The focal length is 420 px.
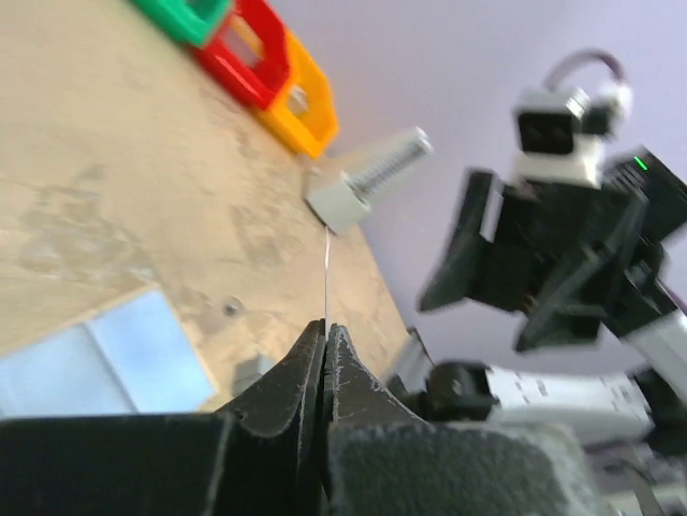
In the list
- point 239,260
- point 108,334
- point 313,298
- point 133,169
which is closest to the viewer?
point 108,334

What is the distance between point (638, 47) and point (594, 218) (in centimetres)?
56.2

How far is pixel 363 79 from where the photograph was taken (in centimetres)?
78.7

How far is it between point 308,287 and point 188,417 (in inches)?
20.69

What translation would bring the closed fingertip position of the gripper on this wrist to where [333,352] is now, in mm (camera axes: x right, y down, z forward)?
(4, -1, -39)

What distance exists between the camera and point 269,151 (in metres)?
0.617

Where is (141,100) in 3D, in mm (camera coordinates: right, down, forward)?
(-208, -160, 412)

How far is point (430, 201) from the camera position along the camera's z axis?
2.580 feet

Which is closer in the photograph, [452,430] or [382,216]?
[452,430]

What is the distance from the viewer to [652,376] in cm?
51.6

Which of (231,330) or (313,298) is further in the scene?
(313,298)

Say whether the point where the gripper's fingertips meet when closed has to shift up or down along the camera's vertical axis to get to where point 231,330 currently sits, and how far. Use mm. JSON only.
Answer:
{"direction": "down", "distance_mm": 41}

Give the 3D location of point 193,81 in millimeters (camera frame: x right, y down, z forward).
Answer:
(-193, -222, 512)

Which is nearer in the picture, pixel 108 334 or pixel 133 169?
pixel 108 334

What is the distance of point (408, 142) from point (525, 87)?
0.811ft

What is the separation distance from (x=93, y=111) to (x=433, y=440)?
0.419 metres

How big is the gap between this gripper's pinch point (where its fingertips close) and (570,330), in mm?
190

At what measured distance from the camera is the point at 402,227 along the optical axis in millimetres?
813

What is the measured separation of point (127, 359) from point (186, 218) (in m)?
0.163

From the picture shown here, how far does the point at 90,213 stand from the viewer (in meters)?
0.313

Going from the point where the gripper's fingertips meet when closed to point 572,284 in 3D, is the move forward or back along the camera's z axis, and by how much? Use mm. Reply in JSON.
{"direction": "forward", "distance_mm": 95}

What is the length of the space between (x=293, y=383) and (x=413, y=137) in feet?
1.930

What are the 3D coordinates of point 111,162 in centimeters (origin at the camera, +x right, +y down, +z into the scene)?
(-20.2, -8.3, 34.9)

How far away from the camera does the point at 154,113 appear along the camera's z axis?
422mm

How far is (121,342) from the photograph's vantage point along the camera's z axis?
0.922 feet

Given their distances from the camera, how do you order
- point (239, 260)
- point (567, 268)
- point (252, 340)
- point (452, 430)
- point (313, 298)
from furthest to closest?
point (313, 298) > point (239, 260) > point (252, 340) > point (567, 268) > point (452, 430)

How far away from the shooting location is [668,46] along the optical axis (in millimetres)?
621
